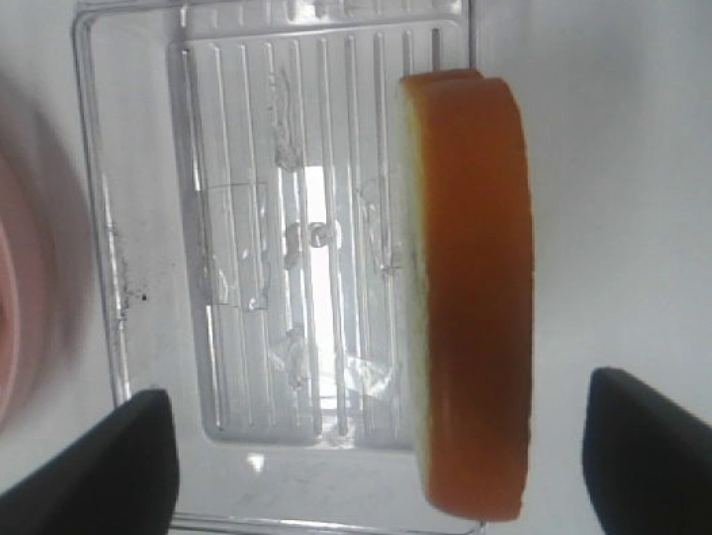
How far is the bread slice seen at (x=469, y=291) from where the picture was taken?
Maybe 4.6 in.
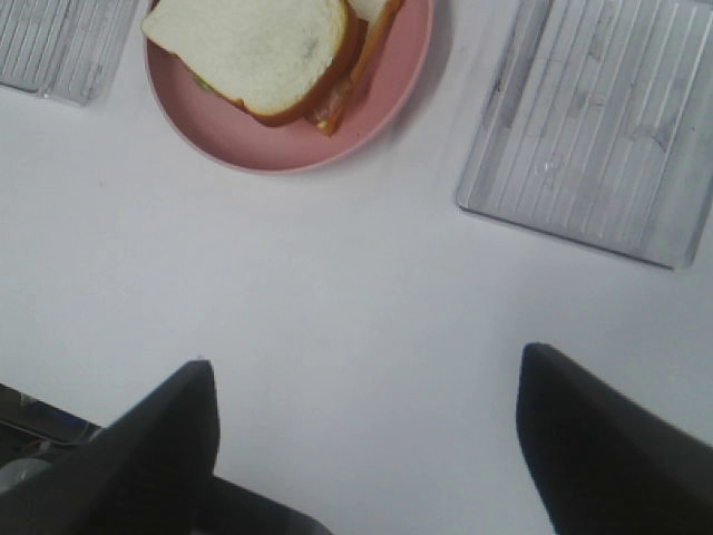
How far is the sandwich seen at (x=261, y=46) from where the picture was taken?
Maybe 13.9 in.
